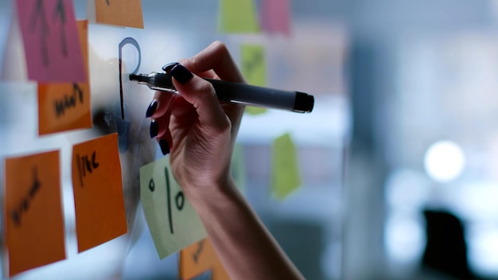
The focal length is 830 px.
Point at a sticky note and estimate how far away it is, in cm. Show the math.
Pixel: (33, 211)
Edge pixels: (31, 268), (34, 155)
Size in the image = √((34 − 31)² + (268 − 155)²) = 113 px
Actual size ≈ 6.7 cm
Distance from the camera = focal length × actual size ÷ size in the image = 830 × 6.7 ÷ 113 = 49.2 cm
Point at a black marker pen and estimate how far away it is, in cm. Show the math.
Pixel: (238, 93)
Edge pixels: (130, 77), (313, 104)
Size in the image = √((313 − 130)² + (104 − 77)²) = 185 px
Actual size ≈ 13.4 cm
Distance from the camera = focal length × actual size ÷ size in the image = 830 × 13.4 ÷ 185 = 60.1 cm
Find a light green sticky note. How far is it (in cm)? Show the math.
Pixel: (168, 209)
Edge pixels: (151, 163), (181, 248)
Size in the image = √((181 − 151)² + (248 − 163)²) = 90 px
Actual size ≈ 7.0 cm
Distance from the camera = focal length × actual size ÷ size in the image = 830 × 7.0 ÷ 90 = 64.6 cm
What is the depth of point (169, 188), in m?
0.651
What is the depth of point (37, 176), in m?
0.495
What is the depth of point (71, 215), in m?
0.523
